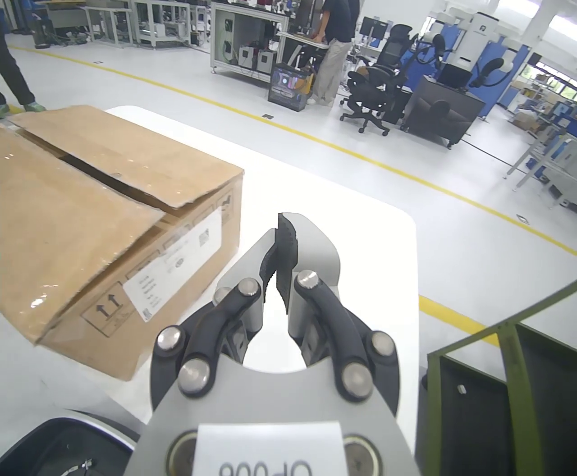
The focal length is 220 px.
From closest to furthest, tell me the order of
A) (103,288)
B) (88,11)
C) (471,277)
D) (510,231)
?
(103,288) < (471,277) < (510,231) < (88,11)

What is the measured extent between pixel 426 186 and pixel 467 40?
6.191ft

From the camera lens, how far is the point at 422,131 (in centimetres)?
291.3

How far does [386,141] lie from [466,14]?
5.314 ft

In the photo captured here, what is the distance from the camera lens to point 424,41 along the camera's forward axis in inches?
96.28

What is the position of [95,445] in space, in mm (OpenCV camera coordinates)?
(-381, 447, 399)

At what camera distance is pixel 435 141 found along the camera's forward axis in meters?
2.95

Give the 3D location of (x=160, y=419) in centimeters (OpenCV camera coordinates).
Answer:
(-2.8, 4.5, 4.9)

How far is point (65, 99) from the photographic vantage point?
1.97 m

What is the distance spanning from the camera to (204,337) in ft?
0.22

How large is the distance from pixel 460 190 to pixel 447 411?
221.7cm

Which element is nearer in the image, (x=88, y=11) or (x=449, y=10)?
(x=449, y=10)

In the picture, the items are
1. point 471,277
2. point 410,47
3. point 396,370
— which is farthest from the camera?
point 410,47

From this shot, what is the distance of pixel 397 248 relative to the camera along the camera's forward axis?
0.46 metres

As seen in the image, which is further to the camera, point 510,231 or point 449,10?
point 449,10

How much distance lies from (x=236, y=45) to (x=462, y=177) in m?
3.52

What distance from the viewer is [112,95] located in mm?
2186

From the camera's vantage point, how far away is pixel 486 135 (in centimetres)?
372.9

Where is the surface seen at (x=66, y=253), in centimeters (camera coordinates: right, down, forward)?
(-16.2, 1.7, 15.7)

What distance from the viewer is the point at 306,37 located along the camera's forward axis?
2569 mm

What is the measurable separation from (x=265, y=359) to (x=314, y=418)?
265 mm

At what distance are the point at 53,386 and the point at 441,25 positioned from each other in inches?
170.76
